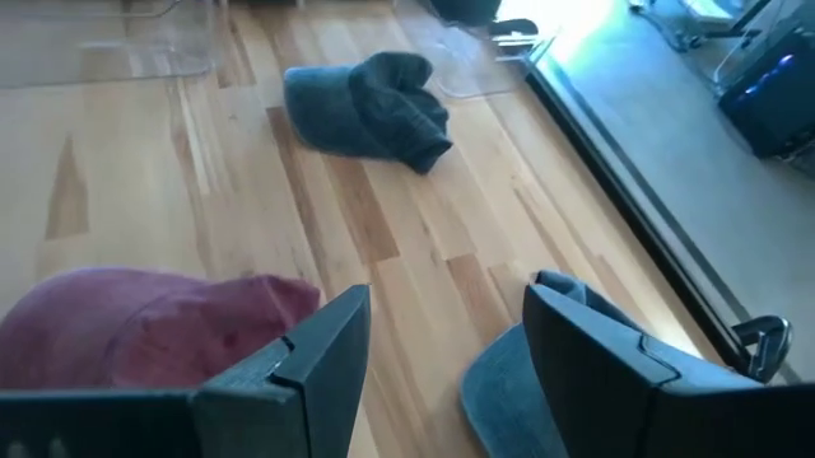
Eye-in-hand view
<question>If this photo were flipped left-to-right, would the hat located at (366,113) appear to the right or left of the brim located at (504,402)?</question>
<answer>Right</answer>
<question>Suppose wrapping paper unrolled sideways across the frame reached the brim first and the hat second. Which edge, right or left, did it start at?</question>
<answer>Right</answer>
